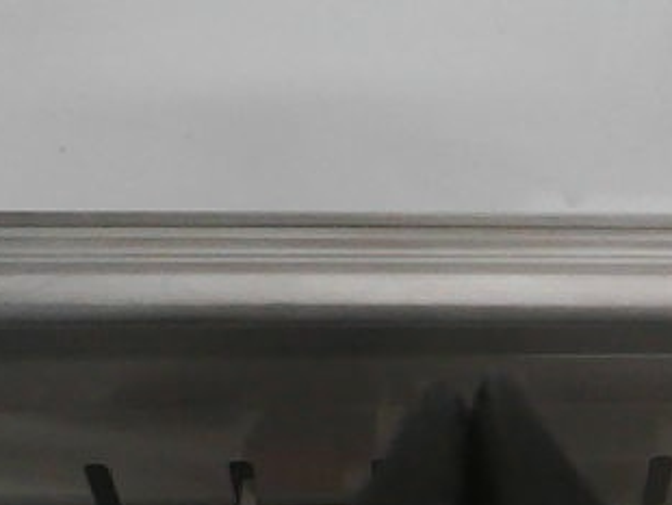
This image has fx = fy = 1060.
pixel (x=467, y=9) depth = 0.199 m
distance camera to pixel (x=55, y=178) = 0.206 m
range offset pixel (x=263, y=131) behind pixel (x=523, y=445) = 0.106 m
